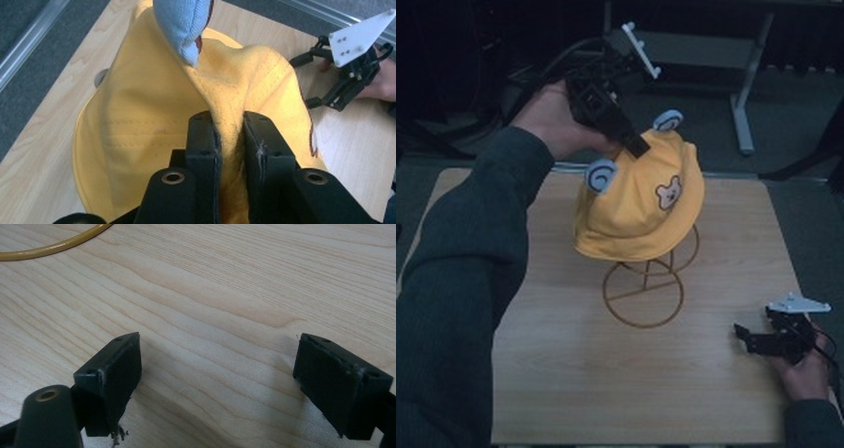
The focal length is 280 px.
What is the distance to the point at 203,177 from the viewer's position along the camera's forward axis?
79 mm

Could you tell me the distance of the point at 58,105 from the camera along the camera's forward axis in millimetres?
480

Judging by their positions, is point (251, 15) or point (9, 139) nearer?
point (251, 15)

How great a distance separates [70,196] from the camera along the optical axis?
428mm

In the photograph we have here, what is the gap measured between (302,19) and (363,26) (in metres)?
1.044

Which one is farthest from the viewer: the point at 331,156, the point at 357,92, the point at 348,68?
the point at 331,156

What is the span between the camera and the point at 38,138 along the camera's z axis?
459mm

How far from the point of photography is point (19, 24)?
1243 millimetres

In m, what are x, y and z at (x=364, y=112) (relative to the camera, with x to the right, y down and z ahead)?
(0.295, 0.001, 0.481)

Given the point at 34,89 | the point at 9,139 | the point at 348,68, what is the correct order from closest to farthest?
the point at 348,68 → the point at 9,139 → the point at 34,89

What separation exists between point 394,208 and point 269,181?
55.8 centimetres

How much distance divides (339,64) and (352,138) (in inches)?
6.02

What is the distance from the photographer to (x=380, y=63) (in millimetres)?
430

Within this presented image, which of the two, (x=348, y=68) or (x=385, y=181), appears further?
(x=385, y=181)

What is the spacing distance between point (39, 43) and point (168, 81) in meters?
1.301

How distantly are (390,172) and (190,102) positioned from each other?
1.526 ft

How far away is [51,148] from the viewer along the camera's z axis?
0.454 meters

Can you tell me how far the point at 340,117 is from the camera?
1.569 ft

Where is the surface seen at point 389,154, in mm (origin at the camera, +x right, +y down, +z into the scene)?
(323, 72, 455)

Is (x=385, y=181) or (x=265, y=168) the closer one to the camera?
(x=265, y=168)

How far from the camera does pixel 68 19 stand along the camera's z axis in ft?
4.122

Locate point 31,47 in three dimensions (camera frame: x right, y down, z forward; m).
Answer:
(-0.713, -0.274, 1.194)

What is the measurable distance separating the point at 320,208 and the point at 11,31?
1.493 metres
